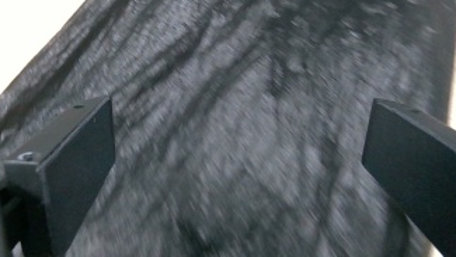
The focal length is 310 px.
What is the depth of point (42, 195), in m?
0.060
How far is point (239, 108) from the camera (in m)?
0.177
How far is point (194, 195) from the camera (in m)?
0.157
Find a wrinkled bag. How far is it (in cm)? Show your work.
Location: (249, 94)
Edge pixels: (6, 88), (449, 88)
Apparent size = 449 - 6 = 443 px
Real size ≈ 24.6 cm
Distance = focal length · real size / apparent size = 310 · 24.6 / 443 = 17.2 cm
